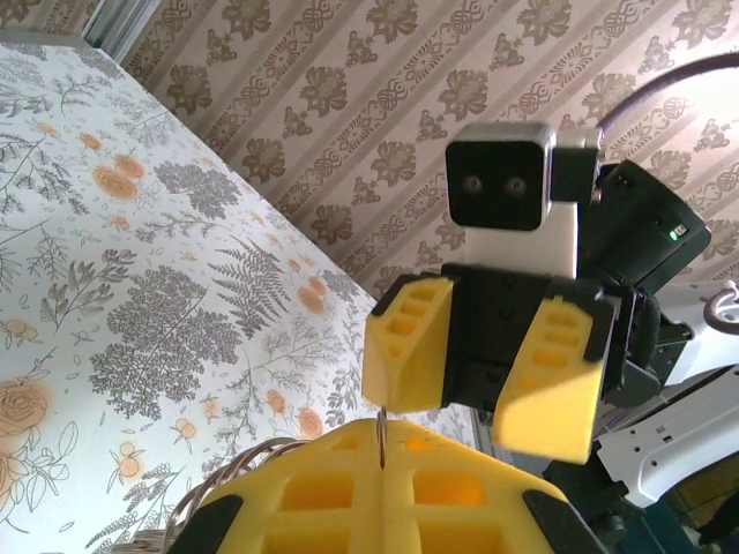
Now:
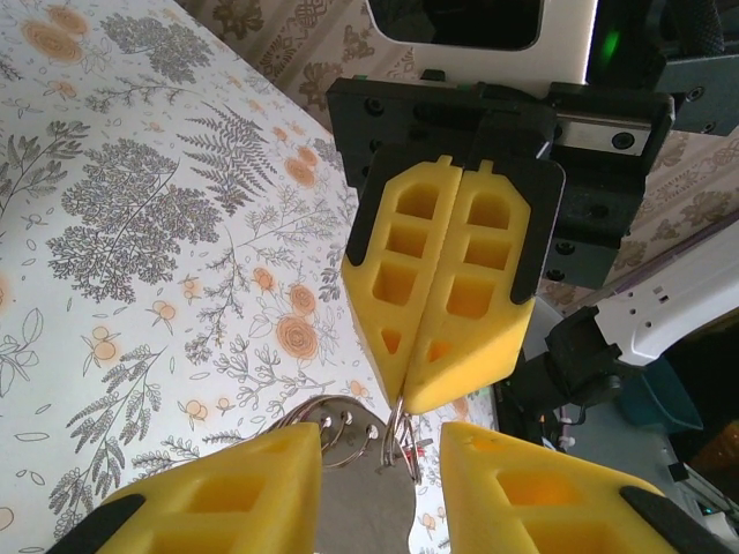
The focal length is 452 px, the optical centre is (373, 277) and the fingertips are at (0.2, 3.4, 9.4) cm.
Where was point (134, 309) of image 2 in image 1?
[159, 427]
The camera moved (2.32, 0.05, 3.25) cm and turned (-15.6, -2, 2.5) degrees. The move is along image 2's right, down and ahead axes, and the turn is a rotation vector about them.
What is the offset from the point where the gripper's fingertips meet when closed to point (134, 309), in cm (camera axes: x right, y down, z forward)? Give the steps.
Match in image 1: (159, 427)
Lens distortion: small
With the camera's turn undone = (159, 427) rotated by (15.6, 2, -2.5) degrees = (192, 306)
Parallax in x = 192 - 134 = 58 px
Pixels from centre = 192 - 373 = -181 px
Depth = (focal length × move right - pixels from centre × move ahead) / parallax = (452 × 2.32 - (-181) × 3.25) / 58 = (1048.64 - (-588.25)) / 58 = 1636.89 / 58 = 28.2 cm
Right of the camera = (x - centre x) × depth / focal length = (134 - 373) × 28.2 / 452 = -14.9 cm
Down from the camera = (y - centre y) × depth / focal length = (309 - 277) × 28.2 / 452 = 2.0 cm
Offset = (right, down, depth) - fingertips = (-14.9, 2.0, 28.2) - (0.2, 3.4, 9.4) = (-15.1, -1.4, 18.8) cm
If I closed now, would that point be between the fingertips? no
